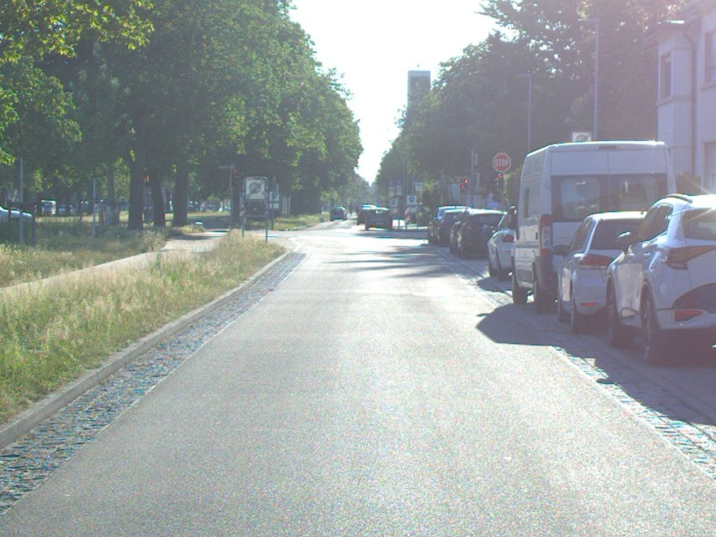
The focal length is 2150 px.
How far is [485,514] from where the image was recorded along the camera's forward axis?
423 inches

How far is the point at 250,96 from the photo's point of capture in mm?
74793

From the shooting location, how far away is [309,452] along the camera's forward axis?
1314 cm

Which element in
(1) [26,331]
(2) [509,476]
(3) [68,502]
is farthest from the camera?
(1) [26,331]

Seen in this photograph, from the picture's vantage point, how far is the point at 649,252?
22.2m

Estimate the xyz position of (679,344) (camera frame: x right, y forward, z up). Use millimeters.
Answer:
(3053, 20326, -716)

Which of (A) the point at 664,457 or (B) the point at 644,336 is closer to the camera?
(A) the point at 664,457

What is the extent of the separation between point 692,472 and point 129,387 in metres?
6.78

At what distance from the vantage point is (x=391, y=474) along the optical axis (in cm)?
1229

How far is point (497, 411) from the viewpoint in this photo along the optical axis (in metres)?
16.0

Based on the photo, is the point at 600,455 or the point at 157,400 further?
the point at 157,400

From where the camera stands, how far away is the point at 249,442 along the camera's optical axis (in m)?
13.7

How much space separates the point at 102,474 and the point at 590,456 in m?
3.11

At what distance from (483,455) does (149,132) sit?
52330mm

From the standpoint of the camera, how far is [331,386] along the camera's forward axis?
17.9m

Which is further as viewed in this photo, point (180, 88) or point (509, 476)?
point (180, 88)

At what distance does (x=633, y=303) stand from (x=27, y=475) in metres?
11.5

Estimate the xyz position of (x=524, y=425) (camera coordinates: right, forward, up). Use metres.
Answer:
(1.16, 14.91, -1.09)

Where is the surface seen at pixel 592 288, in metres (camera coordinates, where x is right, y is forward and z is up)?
(2.82, 25.77, -0.24)

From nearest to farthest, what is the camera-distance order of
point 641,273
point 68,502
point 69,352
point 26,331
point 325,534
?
1. point 325,534
2. point 68,502
3. point 69,352
4. point 26,331
5. point 641,273

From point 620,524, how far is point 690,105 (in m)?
57.0

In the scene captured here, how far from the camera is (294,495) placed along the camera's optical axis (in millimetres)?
11361

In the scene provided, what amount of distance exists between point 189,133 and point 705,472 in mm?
63266
